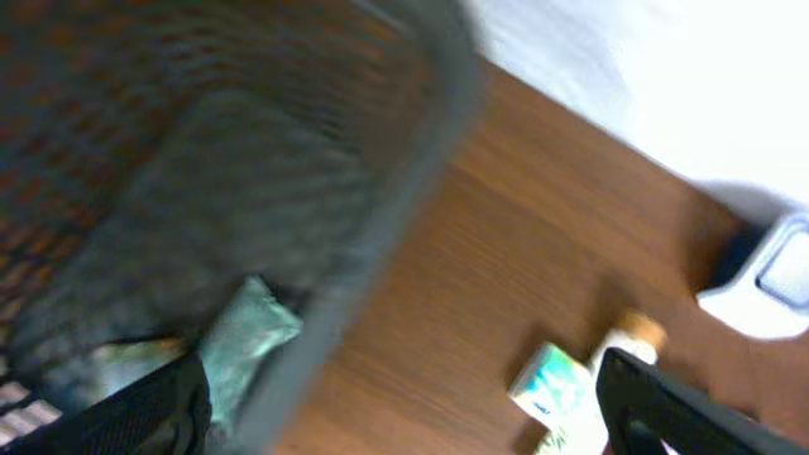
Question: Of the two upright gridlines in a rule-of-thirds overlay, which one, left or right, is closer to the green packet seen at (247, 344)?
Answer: Left.

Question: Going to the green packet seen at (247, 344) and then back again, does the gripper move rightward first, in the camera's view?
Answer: No.

